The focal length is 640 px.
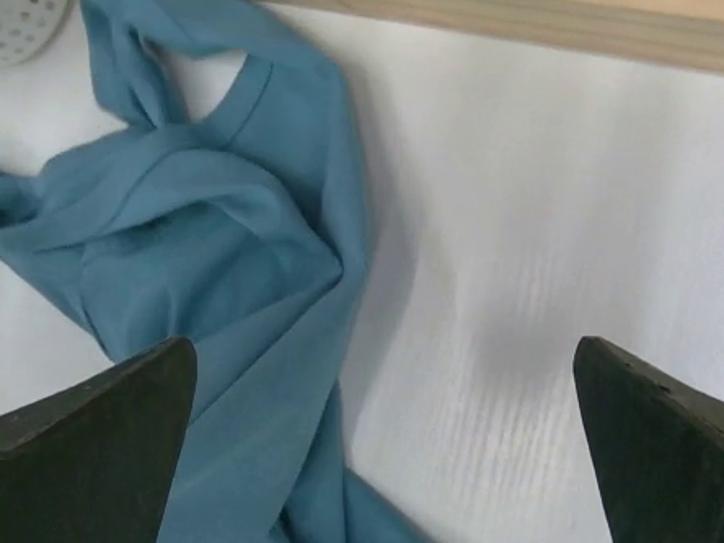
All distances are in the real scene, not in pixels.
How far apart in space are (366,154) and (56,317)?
0.709 ft

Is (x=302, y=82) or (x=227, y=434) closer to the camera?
(x=227, y=434)

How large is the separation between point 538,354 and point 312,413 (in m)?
0.100

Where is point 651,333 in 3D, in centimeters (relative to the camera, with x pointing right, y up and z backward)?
(11.6, -2.5, -24.9)

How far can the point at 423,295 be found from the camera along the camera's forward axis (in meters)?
0.291

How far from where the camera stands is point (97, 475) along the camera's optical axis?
103mm

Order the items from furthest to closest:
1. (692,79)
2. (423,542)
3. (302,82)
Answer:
(302,82) → (423,542) → (692,79)

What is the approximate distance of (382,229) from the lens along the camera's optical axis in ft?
0.985

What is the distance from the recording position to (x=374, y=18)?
1.005 ft

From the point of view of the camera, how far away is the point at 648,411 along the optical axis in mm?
106

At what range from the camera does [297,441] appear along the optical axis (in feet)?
0.898

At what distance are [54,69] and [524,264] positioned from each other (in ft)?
1.016

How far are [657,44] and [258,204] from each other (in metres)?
0.176

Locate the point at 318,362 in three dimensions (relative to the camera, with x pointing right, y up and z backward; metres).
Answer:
(-0.018, -0.040, -0.280)

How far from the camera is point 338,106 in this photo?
0.948 feet

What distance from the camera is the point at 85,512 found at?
0.325 ft

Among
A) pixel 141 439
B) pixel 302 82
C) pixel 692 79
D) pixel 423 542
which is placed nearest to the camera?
pixel 141 439

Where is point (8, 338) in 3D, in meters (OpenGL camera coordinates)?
(-0.216, -0.041, -0.403)

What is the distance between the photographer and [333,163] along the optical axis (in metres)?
0.278

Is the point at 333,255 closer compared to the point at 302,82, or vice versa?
the point at 333,255

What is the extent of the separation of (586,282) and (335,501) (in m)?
0.149

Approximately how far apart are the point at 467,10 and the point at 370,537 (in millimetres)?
232

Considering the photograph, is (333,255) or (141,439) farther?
(333,255)
